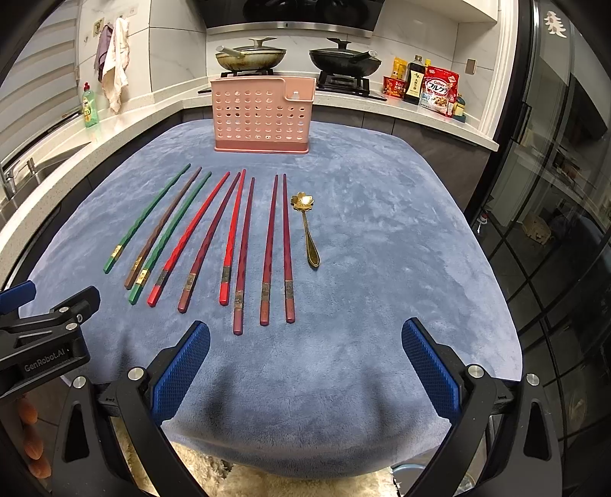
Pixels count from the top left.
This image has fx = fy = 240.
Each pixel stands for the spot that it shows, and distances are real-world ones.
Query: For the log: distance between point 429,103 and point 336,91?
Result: 500 mm
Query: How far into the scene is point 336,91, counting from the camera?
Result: 737 mm
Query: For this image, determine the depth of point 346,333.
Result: 186 mm
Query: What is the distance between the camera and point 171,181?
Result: 315 mm
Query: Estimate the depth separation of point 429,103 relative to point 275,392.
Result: 698 mm
